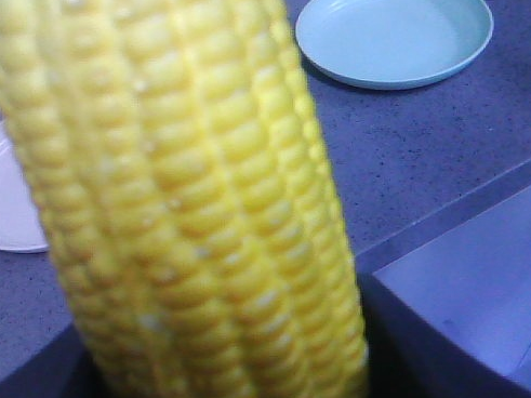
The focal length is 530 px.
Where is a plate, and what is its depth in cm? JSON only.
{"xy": [399, 29], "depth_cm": 60.3}
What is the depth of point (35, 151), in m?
0.074
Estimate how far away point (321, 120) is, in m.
0.531
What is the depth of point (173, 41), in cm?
6.8
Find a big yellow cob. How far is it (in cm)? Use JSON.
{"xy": [142, 64], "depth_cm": 6.8}
